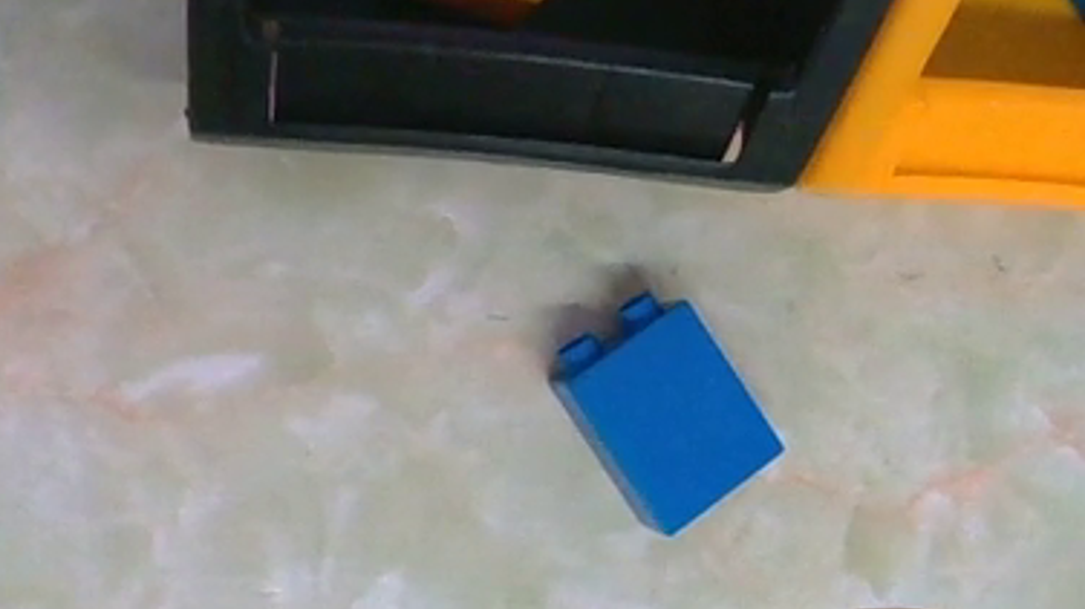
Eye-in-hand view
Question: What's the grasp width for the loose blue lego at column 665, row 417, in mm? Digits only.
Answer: 34

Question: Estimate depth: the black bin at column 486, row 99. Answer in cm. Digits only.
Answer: 21.1

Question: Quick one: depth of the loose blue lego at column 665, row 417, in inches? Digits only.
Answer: 9.2

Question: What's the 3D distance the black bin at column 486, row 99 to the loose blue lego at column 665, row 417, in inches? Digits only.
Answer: 3.0

